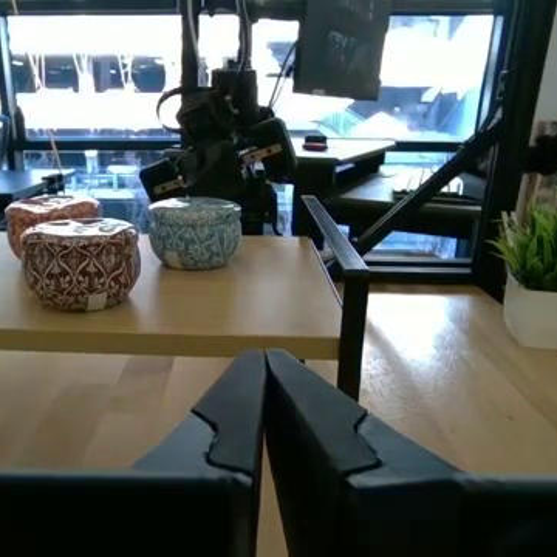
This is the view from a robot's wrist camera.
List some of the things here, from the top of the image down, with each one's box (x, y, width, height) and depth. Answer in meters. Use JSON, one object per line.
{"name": "black monitor", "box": [294, 0, 97, 101], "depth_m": 1.181}
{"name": "black desk", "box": [291, 139, 105, 98], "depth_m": 1.076}
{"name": "black desk", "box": [323, 166, 163, 74], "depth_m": 1.041}
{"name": "dark red patterned jar", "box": [5, 195, 96, 62], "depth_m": 0.318}
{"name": "dark red patterned jar", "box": [20, 218, 121, 93], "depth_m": 0.249}

